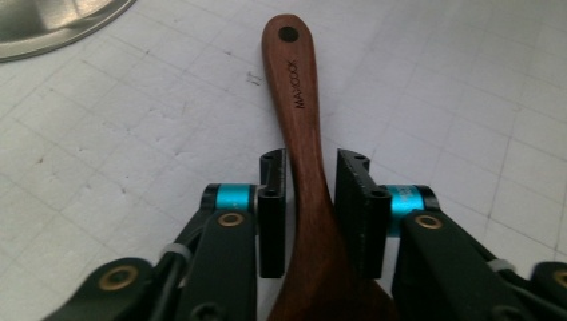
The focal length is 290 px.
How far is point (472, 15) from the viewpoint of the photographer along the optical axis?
6.08 inches

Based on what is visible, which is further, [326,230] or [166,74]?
[166,74]

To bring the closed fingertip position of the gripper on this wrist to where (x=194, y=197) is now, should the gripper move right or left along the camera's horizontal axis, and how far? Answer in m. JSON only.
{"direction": "left", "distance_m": 0.044}

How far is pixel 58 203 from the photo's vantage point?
0.366 feet

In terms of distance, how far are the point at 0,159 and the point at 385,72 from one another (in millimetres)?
172

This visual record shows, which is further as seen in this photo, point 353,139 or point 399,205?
point 353,139

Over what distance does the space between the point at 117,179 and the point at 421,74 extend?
143 mm

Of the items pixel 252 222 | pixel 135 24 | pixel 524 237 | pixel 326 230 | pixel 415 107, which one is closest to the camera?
pixel 252 222

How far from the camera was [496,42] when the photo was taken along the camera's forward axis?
0.481ft

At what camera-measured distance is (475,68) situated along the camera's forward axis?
13.9 cm

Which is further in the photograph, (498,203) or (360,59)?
(360,59)

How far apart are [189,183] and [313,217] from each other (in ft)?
0.179

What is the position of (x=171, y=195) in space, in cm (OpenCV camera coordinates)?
(-4.4, 1.4, 11.3)

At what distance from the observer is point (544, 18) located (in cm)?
15.4

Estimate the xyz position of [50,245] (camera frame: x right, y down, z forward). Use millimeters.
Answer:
(-85, 31, 105)

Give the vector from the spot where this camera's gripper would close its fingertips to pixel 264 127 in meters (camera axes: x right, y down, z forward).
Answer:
(-0.018, -0.022, 0.012)

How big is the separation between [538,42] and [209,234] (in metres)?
0.185

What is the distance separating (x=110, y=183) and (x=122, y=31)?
85 millimetres

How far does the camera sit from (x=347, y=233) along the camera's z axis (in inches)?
3.23

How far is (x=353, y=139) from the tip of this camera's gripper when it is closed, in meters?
0.028

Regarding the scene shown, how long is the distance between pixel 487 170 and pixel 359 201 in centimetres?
7.7

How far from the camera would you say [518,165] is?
0.388 feet

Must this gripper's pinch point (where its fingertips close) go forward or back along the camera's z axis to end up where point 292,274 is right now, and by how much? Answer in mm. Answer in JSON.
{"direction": "back", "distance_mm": 32}

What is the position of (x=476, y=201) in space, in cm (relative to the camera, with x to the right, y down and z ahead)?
(7.5, 1.6, 11.2)

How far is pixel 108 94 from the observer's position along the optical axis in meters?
0.133

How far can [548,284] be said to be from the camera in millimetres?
49

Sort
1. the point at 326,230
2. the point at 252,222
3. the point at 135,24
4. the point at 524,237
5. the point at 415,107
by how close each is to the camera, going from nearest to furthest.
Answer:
the point at 252,222, the point at 326,230, the point at 524,237, the point at 415,107, the point at 135,24
